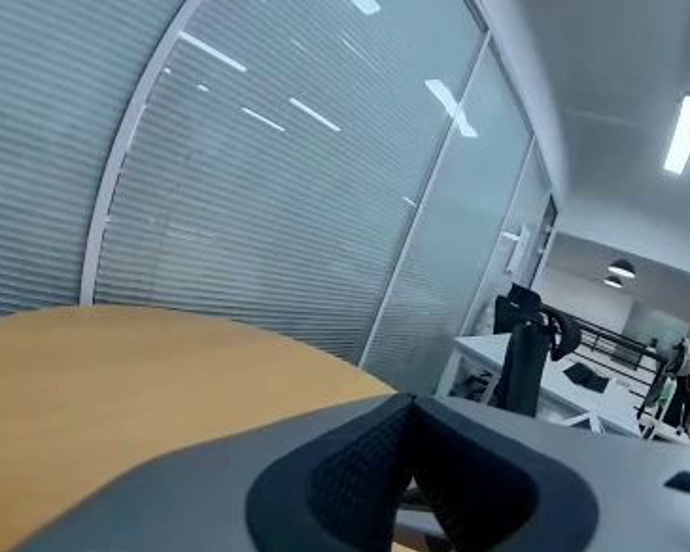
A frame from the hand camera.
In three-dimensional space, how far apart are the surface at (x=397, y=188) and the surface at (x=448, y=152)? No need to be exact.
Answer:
About 373 millimetres
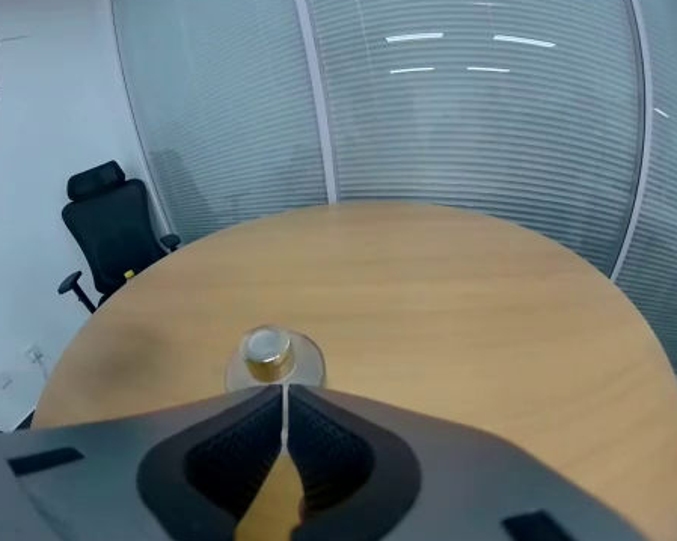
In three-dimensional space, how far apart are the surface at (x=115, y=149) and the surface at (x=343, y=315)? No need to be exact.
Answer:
About 1643 millimetres
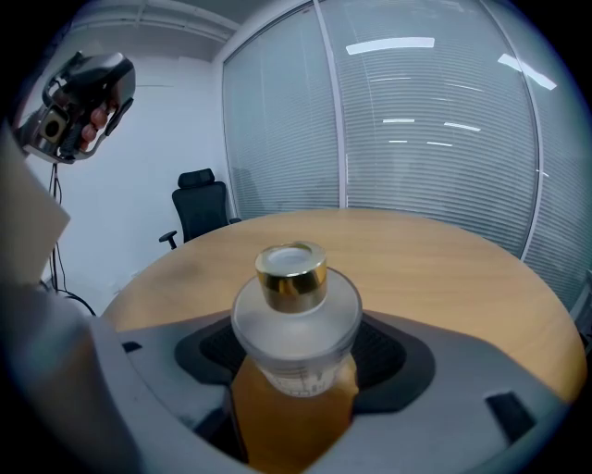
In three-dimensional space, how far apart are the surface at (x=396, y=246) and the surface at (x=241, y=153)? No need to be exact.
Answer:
About 1267 millimetres
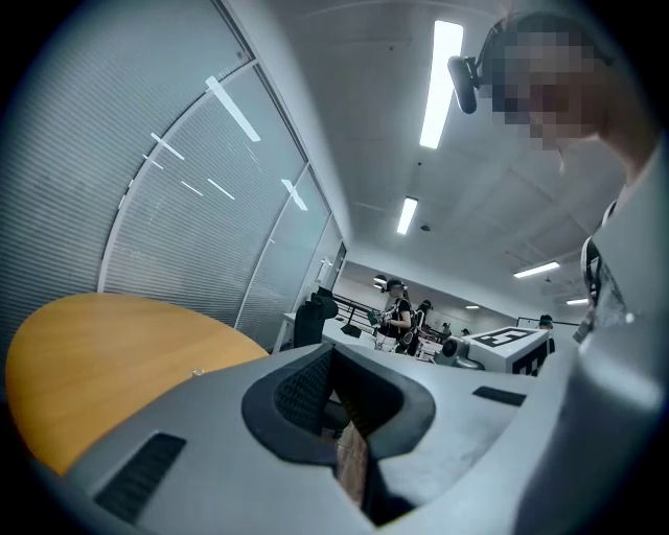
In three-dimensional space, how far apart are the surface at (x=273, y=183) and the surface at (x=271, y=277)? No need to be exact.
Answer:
About 937 millimetres
